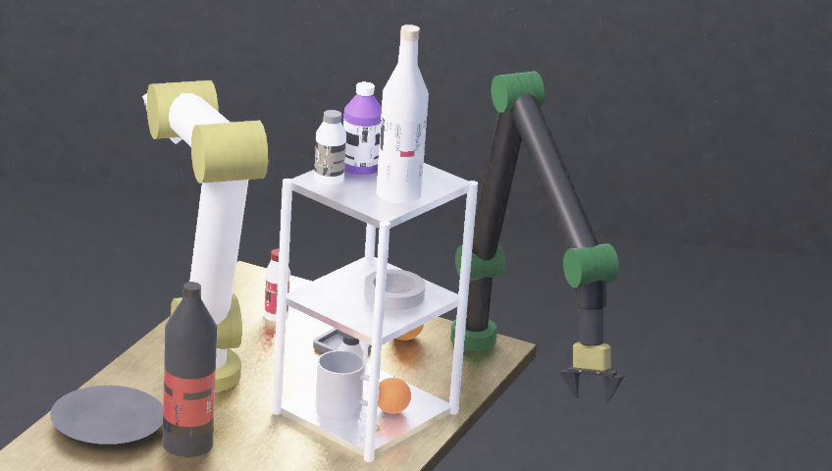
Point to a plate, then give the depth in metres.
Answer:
(107, 414), 4.213 metres

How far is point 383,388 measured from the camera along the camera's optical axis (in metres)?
4.235

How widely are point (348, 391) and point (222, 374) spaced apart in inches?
9.78

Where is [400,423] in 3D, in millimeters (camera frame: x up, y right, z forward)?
(-334, -27, 4233)

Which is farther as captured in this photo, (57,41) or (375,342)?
(57,41)

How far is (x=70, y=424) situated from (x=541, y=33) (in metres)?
2.996

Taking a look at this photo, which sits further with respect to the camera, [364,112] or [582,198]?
[582,198]

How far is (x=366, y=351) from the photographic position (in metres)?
4.408

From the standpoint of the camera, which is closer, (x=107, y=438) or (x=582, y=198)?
(x=107, y=438)

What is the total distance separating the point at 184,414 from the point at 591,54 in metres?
3.052

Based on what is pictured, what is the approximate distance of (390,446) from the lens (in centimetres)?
418.6

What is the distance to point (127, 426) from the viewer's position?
13.721 feet

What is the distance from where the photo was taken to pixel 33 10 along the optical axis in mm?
6952

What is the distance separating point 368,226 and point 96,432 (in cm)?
60.8

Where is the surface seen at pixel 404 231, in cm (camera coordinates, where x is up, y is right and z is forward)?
(1.3, -3.3, 706.1)

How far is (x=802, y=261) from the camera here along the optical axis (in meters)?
7.055

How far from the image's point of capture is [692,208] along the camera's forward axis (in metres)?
7.058

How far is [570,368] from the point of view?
412.9 centimetres
